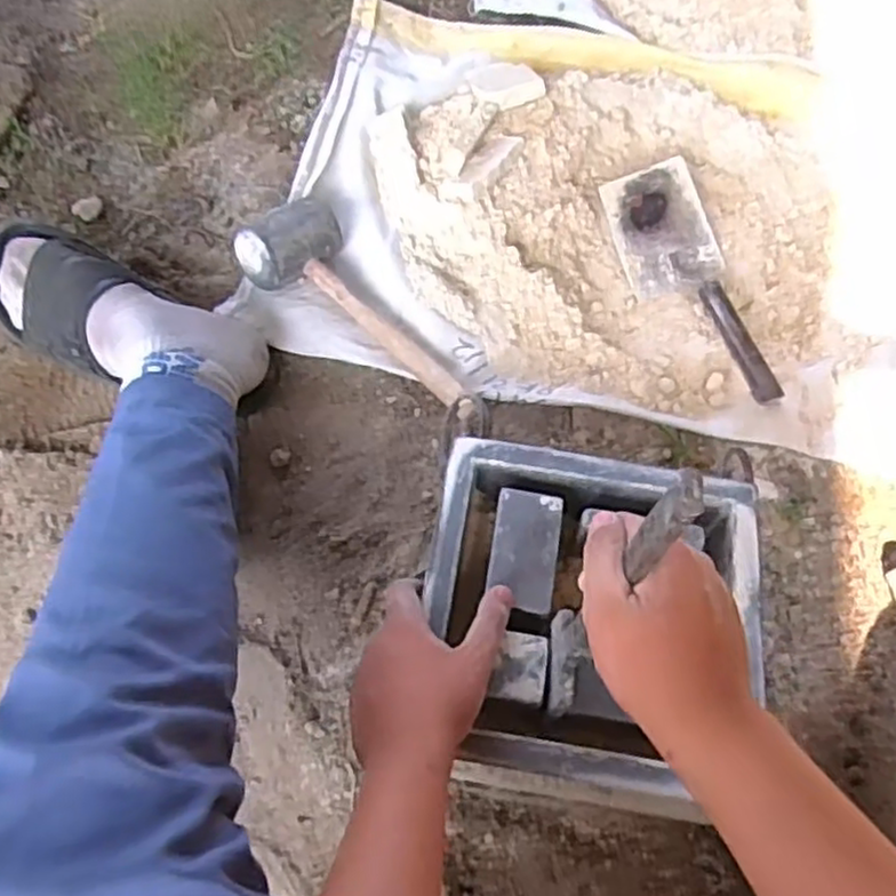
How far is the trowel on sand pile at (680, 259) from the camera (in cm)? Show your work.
Opposite edges: (658, 162), (761, 405)
Real size: about 27.2 cm
Size in pixels = sqrt((761 - 658)^2 + (405 - 162)^2) = 264 px
Focal length: about 810 px
Depth = focal length * real size / size in pixels = 810 * 27.2 / 264 = 83.5 cm
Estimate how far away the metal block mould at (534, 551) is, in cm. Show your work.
Opposite edges: (596, 456), (596, 806)
Real size: about 27.1 cm
Size in pixels = 806 - 456 = 350 px
Depth = focal length * real size / size in pixels = 810 * 27.1 / 350 = 62.7 cm
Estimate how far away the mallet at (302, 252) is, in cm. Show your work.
Opposite edges: (294, 200), (480, 435)
Real size: about 29.1 cm
Size in pixels = sqrt((480 - 294)^2 + (435 - 200)^2) = 300 px
Depth = focal length * real size / size in pixels = 810 * 29.1 / 300 = 78.6 cm
